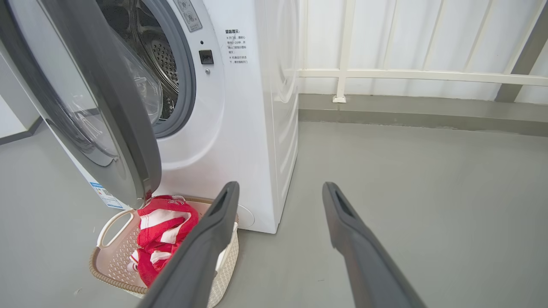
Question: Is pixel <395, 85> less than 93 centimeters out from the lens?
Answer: No.

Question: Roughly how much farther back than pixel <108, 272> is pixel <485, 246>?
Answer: 8.9 centimeters.

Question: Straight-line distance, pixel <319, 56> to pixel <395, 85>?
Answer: 50.7 centimeters.

